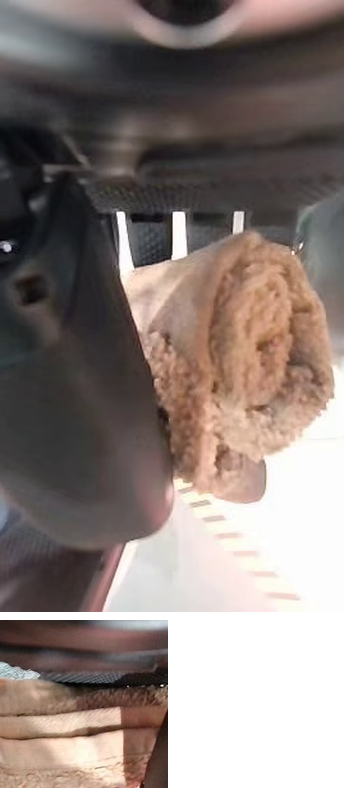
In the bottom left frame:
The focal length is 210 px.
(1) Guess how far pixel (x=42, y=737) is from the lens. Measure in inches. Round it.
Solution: 4
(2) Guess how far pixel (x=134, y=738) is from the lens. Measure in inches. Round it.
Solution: 4
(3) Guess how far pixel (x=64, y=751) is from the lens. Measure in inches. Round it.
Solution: 4
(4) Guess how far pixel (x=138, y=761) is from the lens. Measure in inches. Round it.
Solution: 4
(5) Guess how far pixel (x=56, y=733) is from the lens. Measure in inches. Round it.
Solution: 4
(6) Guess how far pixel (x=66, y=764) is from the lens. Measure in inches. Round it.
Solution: 4
